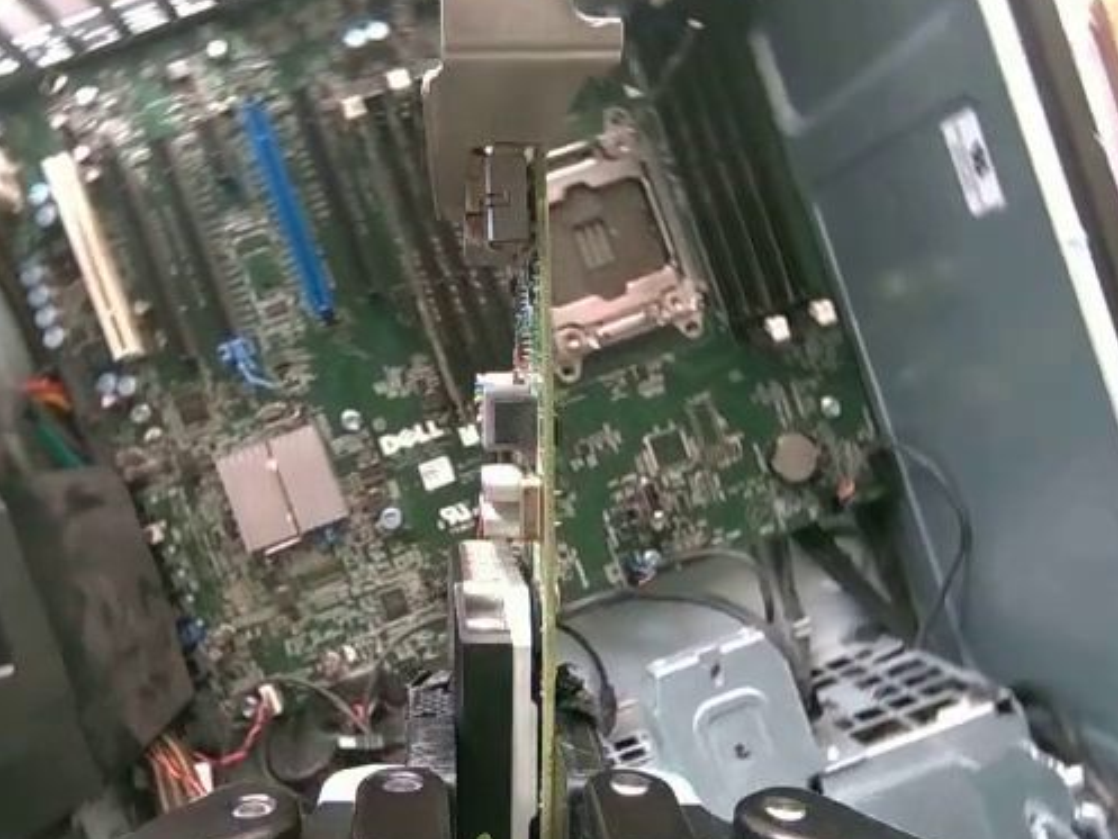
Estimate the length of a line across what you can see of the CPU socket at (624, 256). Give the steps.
Actual size: about 9.5 cm
Edge pixels: (618, 113), (628, 338)
Apparent size = sqrt((628 - 618)^2 + (338 - 113)^2) = 225 px
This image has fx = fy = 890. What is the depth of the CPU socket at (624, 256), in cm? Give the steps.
Depth = focal length * actual size / apparent size = 890 * 9.5 / 225 = 37.6 cm
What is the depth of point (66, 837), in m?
0.267
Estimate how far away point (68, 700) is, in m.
0.259
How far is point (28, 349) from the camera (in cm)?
36.6
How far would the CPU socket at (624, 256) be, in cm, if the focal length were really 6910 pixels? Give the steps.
Depth = focal length * actual size / apparent size = 6910 * 9.5 / 225 = 291.8 cm
